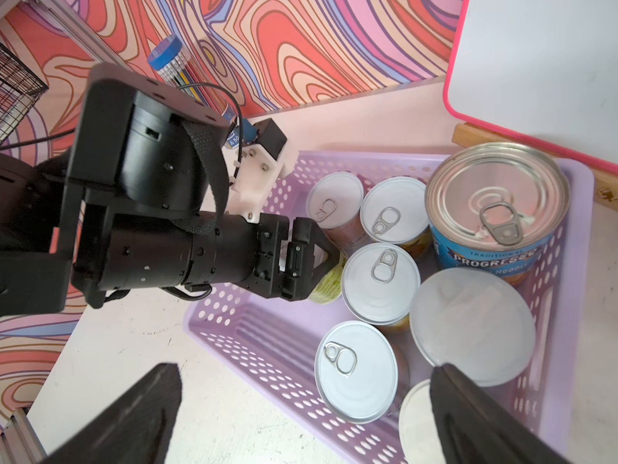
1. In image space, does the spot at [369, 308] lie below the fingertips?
no
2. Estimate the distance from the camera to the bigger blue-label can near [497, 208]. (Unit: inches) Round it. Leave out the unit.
7
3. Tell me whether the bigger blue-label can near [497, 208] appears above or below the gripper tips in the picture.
above
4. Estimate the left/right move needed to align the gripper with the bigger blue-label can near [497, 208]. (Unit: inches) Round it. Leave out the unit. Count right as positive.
+5
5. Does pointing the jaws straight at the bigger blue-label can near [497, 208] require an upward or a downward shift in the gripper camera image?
up
